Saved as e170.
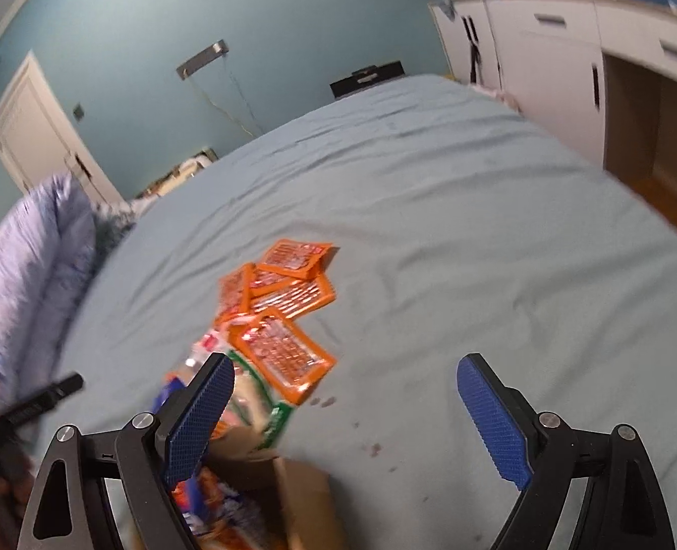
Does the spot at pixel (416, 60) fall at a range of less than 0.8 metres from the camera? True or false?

False

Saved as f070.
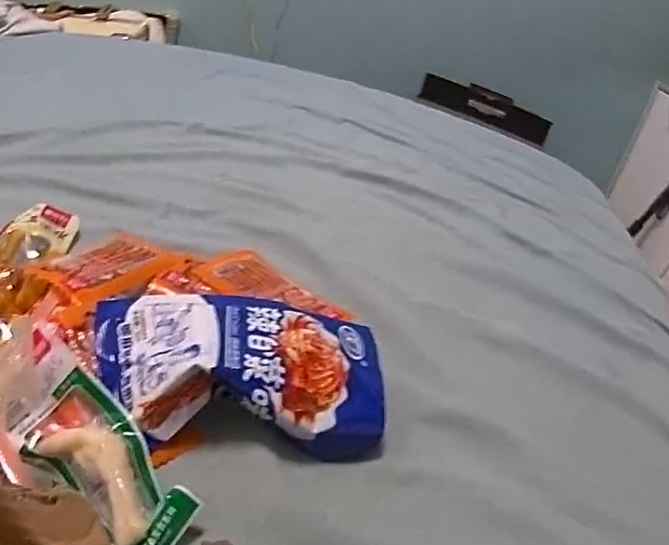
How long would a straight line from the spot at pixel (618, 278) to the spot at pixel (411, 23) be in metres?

1.53 metres

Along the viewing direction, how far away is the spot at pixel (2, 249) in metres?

0.31 metres

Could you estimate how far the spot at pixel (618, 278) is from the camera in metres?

0.58 metres

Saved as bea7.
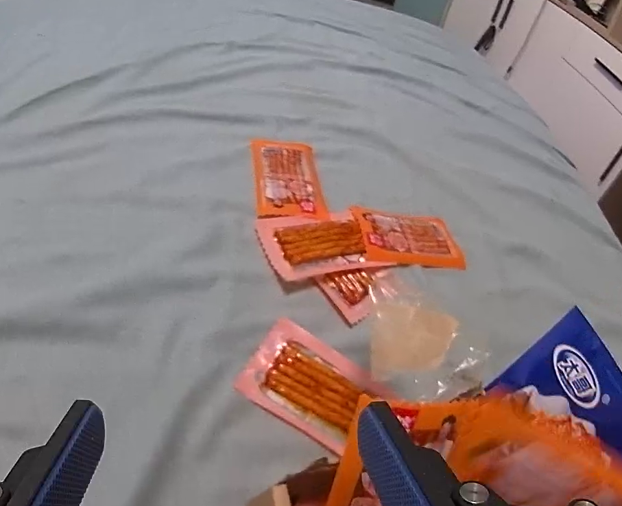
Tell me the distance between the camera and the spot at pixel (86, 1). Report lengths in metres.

0.63 metres

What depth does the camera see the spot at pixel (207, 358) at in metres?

0.26 metres

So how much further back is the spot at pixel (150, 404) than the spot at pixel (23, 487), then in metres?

0.17 metres

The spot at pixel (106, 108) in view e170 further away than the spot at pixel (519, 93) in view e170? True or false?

True

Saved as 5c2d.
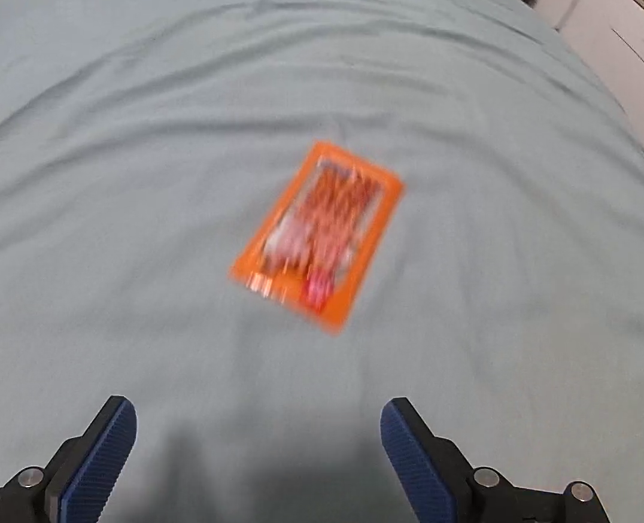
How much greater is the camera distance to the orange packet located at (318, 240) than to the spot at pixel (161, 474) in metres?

0.07 metres

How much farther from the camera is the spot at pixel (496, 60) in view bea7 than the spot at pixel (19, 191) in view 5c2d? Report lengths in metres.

1.32 metres

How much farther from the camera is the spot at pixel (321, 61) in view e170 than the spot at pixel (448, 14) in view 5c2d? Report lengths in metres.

1.13 metres

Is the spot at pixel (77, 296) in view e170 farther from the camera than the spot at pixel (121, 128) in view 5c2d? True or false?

True

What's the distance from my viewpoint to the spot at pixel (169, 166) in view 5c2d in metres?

0.21 metres

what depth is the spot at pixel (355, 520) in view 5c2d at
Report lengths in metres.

0.15 metres

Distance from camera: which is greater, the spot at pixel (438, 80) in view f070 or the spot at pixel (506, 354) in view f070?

The spot at pixel (438, 80) in view f070

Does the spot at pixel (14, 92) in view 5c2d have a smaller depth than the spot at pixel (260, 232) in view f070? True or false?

True

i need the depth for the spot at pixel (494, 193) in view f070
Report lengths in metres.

0.67 metres

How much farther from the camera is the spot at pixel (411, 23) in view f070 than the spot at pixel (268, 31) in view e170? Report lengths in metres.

0.46 metres

